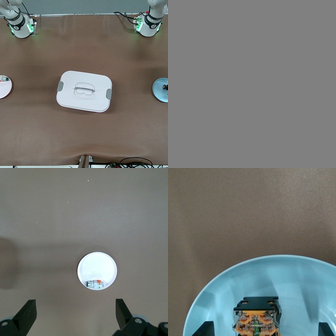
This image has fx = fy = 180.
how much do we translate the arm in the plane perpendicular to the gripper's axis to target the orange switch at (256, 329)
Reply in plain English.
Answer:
0.6 cm to the left and 1.3 cm up to line up with the orange switch at (256, 329).
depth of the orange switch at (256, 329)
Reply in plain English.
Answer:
The camera is 14.0 cm from the orange switch at (256, 329).
